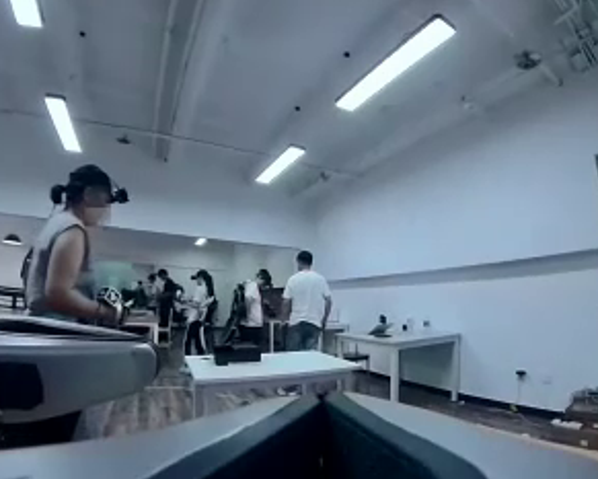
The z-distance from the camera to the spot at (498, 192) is two hundred sixty-seven centimetres.
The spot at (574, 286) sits two hundred one centimetres from the camera.
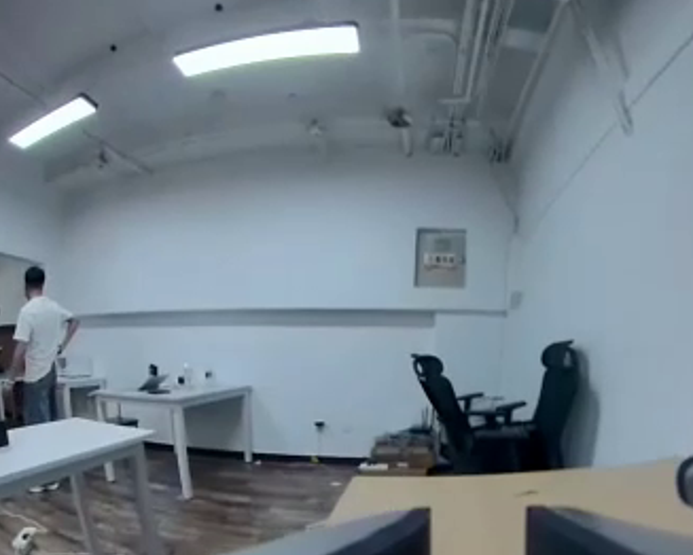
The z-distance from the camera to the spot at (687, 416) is fifty-one centimetres.
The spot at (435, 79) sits two hundred forty-four centimetres from the camera.
